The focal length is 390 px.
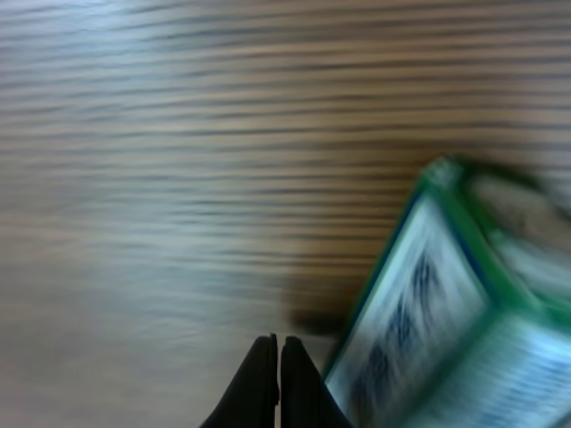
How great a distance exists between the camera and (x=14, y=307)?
130mm

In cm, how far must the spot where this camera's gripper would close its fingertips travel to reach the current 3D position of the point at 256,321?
1.5

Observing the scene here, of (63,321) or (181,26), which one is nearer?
(181,26)

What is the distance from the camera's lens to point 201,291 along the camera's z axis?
10.7cm

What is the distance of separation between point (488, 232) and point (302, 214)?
38 millimetres

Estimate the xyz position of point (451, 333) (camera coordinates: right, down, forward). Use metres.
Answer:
(0.030, 0.021, 0.069)

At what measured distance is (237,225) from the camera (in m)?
0.093

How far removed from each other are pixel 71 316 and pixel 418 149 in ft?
0.388

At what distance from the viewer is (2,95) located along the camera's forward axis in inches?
3.52

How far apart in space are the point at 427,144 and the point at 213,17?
0.155ft

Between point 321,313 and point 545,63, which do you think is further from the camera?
point 321,313

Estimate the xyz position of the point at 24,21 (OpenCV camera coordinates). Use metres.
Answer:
(-0.055, -0.041, 0.079)

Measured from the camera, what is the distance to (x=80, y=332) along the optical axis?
0.424 ft

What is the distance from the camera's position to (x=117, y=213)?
10.0 cm

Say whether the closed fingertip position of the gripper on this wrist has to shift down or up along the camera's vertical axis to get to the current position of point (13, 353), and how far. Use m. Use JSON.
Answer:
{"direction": "down", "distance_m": 0.019}

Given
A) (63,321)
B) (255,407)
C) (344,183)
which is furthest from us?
(63,321)

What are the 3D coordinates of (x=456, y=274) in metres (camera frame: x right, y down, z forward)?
(0.030, 0.011, 0.069)

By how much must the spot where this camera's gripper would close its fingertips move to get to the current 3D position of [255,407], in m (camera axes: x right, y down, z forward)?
(-0.003, -0.004, -0.034)

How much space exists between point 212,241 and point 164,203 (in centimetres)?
1.5

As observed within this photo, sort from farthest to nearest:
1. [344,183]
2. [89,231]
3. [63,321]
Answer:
1. [63,321]
2. [89,231]
3. [344,183]

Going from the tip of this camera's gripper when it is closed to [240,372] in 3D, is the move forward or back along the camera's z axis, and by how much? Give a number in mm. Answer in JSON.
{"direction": "back", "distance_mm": 22}

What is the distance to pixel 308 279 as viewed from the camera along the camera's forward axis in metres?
0.097

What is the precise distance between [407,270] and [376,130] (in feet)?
0.096

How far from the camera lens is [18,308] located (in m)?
0.131

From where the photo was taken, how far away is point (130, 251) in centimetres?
10.5

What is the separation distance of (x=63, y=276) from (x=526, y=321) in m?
0.120

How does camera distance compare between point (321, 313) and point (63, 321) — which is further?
point (63, 321)
